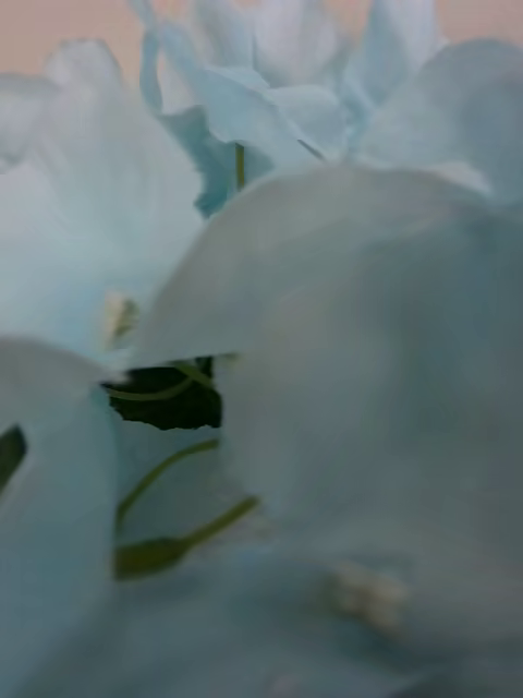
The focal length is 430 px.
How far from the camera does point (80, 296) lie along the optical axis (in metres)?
0.119

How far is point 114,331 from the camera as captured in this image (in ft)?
0.388

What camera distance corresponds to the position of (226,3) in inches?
5.01

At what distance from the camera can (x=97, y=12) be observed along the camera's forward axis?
125 mm
